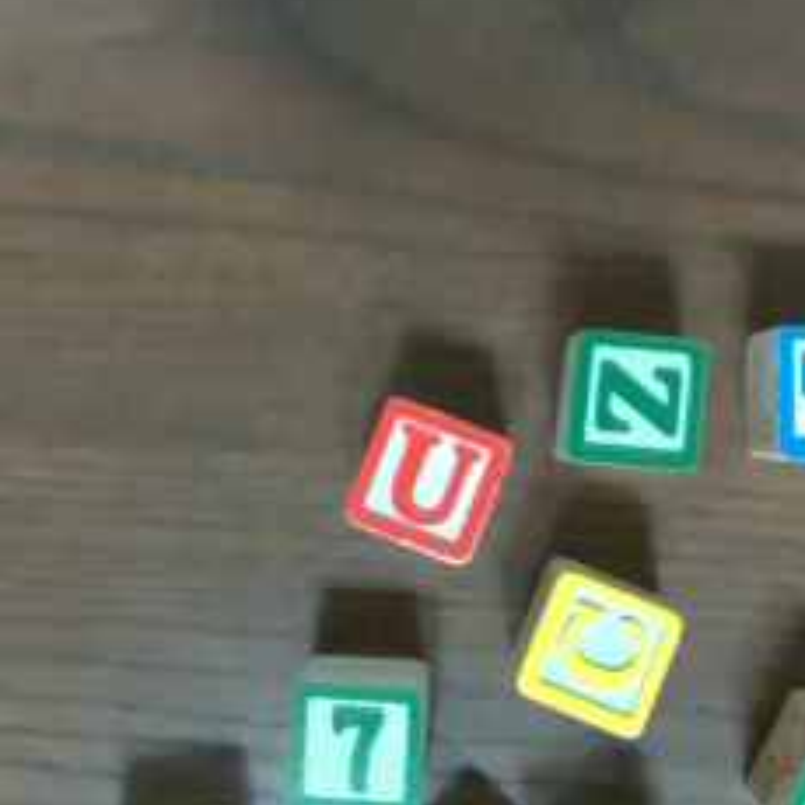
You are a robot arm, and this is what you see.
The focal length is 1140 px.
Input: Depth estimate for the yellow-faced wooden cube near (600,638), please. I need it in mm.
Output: Estimated at 254 mm.
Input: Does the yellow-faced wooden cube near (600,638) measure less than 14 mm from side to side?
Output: No
